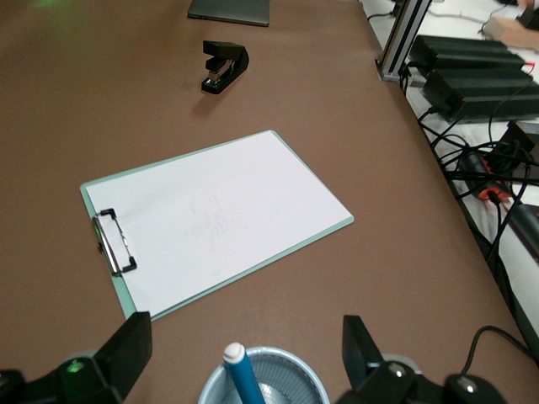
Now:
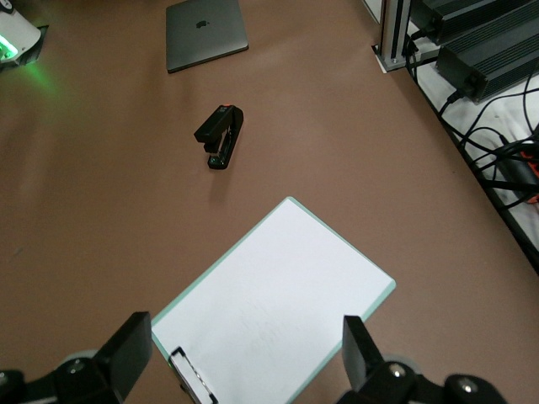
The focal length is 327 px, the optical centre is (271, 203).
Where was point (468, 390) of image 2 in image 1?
on the gripper
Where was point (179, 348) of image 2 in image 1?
[112, 211]
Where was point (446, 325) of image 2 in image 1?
[393, 263]
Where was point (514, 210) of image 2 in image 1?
[467, 201]
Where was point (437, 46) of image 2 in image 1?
[426, 78]
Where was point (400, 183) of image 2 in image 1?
[375, 151]
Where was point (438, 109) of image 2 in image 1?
[418, 117]
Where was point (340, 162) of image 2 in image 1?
[326, 122]
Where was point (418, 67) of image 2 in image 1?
[408, 87]
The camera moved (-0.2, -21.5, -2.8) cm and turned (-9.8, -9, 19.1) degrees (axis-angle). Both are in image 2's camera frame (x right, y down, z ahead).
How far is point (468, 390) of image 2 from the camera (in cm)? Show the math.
In image 1: it moves with the camera, so can't triangulate
Depth: about 9.3 cm
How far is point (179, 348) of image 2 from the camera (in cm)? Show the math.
In image 1: (112, 211)
Lens distortion: small
Without the rotation = (112, 211) rotated by (9.8, 9, -19.1) degrees = (173, 197)
Shift in y = 197 - 348 = -151 px
Pixels from centre = 197 - 203 = -6 px
Depth = (focal length * move down - pixels from centre * move ahead) / shift = (327 * (-21.5) - (-6) * (-2.8)) / (-151) = (-7030.5 - 16.8) / (-151) = -7047.3 / (-151) = 46.7 cm
